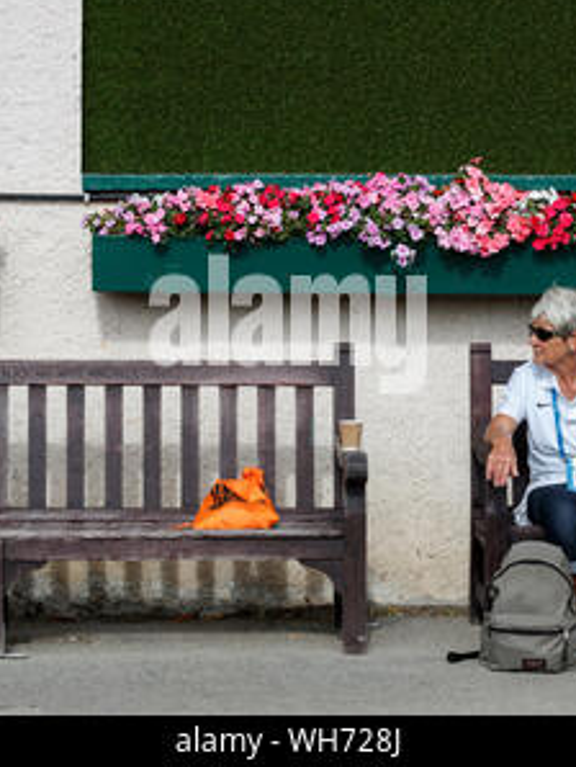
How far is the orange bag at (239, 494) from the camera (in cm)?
1253.1
